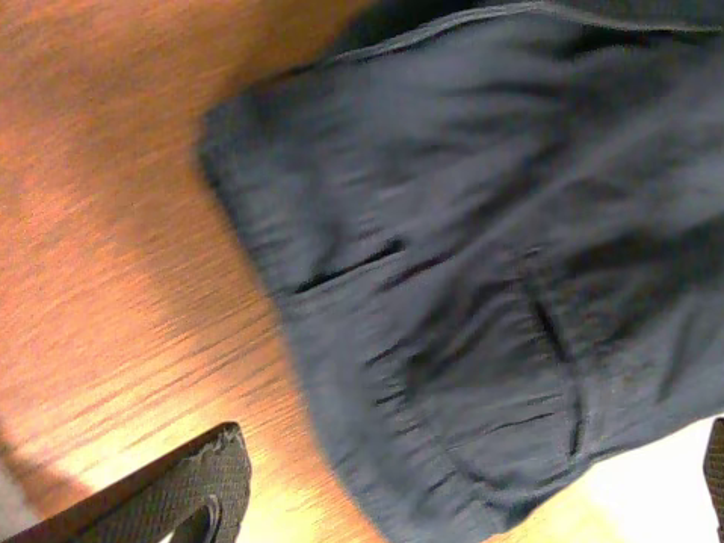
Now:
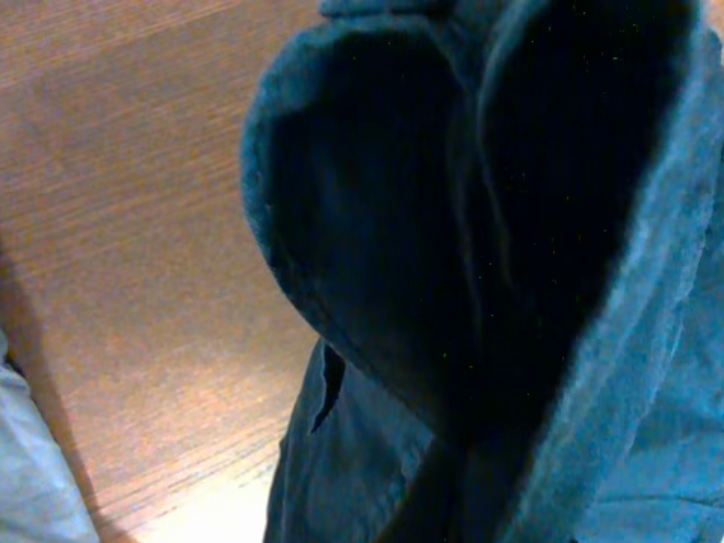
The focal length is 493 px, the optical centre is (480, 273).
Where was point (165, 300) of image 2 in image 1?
[118, 57]
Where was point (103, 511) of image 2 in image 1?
[24, 448]
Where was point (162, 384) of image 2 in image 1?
[125, 219]
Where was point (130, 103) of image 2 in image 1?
out of view
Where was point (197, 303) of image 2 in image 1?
[184, 68]
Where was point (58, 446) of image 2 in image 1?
out of view
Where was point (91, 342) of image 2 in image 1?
out of view
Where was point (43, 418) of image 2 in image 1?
out of view
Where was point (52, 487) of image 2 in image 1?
out of view
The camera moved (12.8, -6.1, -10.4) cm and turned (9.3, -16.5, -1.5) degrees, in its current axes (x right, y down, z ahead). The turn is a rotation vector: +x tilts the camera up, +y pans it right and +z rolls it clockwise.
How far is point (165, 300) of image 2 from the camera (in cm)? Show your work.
Same point in image 1: (118, 57)
Lens distortion: small
Without the rotation = (118, 57) rotated by (-9.3, 16.5, 1.5) degrees = (318, 164)
Shift in x = 318 − 165 = 153 px
Pixels from centre = 318 − 480 = -162 px
Depth = (focal length × move right − pixels from centre × move ahead) ÷ shift = (493 × 12.8 − (-162) × (-10.4)) ÷ 153 = (6310.4 − 1684.8) ÷ 153 = 4625.6 ÷ 153 = 30.2 cm
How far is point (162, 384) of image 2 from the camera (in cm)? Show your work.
Same point in image 1: (125, 219)
Lens distortion: small
Without the rotation = (125, 219) rotated by (-9.3, 16.5, 1.5) degrees = (309, 295)
Shift in x = 309 − 162 = 147 px
Pixels from centre = 309 − 480 = -171 px
Depth = (focal length × move right − pixels from centre × move ahead) ÷ shift = (493 × 12.8 − (-171) × (-10.4)) ÷ 147 = (6310.4 − 1778.4) ÷ 147 = 4532 ÷ 147 = 30.8 cm
